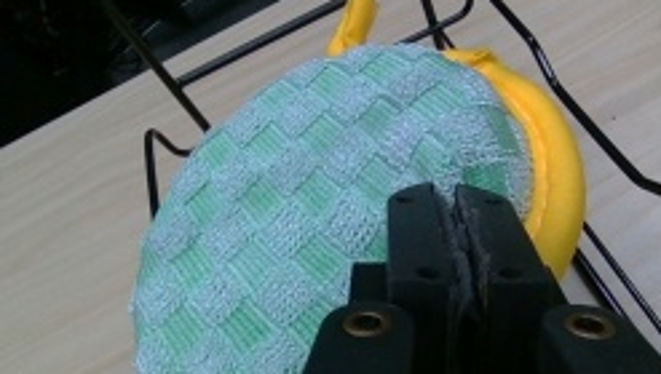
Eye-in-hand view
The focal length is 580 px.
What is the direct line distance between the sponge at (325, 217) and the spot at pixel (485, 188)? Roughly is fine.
About 3 cm
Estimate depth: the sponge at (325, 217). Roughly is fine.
About 12 cm
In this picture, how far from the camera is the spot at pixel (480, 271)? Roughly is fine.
About 8 cm
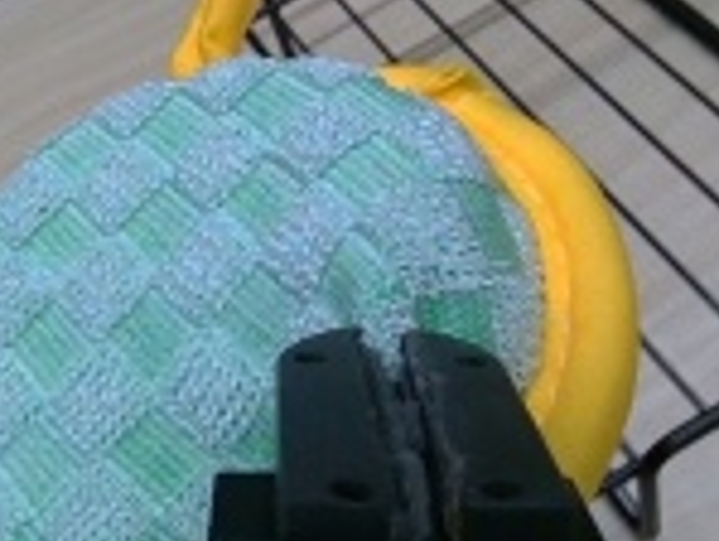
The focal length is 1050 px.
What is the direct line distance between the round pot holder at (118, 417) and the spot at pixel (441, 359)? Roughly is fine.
About 4 cm
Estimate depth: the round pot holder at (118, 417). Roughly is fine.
About 12 cm
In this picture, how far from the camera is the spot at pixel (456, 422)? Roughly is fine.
About 9 cm
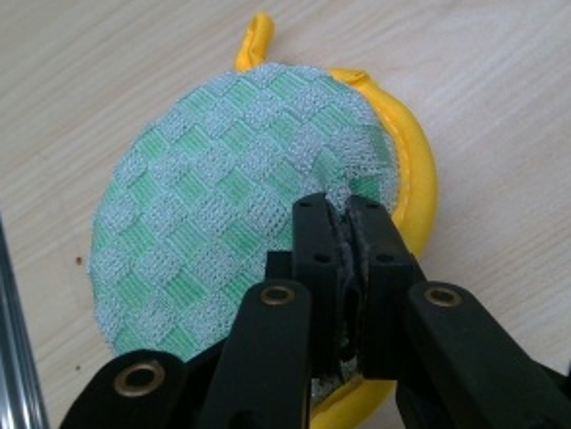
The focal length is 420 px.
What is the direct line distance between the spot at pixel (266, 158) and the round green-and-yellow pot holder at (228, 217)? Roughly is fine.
About 2 cm
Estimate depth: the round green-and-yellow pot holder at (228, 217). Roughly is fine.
About 12 cm
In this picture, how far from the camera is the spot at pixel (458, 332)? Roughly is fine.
About 6 cm
